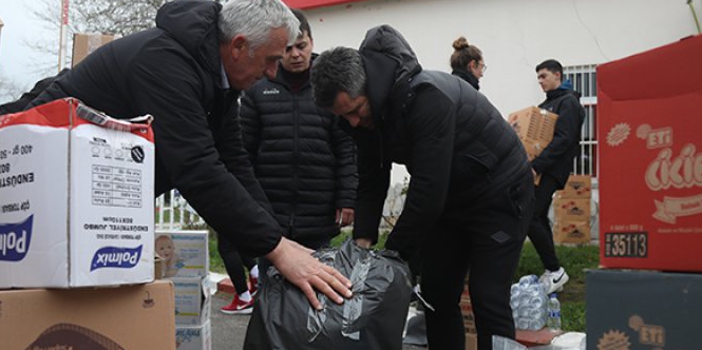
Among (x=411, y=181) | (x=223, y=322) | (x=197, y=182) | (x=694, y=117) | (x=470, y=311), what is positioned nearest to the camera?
(x=694, y=117)

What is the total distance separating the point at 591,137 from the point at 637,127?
7.27 m

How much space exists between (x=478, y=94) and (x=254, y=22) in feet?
3.16

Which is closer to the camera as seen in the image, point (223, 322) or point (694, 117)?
point (694, 117)

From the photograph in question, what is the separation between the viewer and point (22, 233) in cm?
163

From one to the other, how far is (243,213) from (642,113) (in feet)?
3.92

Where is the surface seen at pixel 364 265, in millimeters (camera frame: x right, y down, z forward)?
(43, 285, 2003)

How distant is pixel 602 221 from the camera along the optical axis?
128cm

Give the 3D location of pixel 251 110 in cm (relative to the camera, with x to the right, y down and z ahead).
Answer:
(-56, -36, 354)

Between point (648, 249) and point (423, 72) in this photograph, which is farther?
point (423, 72)

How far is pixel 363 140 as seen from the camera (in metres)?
2.59

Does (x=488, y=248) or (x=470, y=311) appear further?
(x=470, y=311)

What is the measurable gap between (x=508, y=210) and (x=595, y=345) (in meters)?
1.28

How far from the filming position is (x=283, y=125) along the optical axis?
3.44 m

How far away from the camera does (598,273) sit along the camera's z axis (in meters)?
1.24

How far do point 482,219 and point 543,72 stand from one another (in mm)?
2798

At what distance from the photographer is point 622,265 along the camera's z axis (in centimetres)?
124

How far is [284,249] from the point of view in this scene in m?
1.98

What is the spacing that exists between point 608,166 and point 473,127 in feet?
3.88

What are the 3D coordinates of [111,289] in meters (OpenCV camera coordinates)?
(-0.67, 0.32, 1.77)

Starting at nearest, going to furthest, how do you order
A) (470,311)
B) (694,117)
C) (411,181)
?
1. (694,117)
2. (411,181)
3. (470,311)

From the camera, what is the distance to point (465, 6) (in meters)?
8.97

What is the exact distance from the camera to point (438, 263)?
267cm
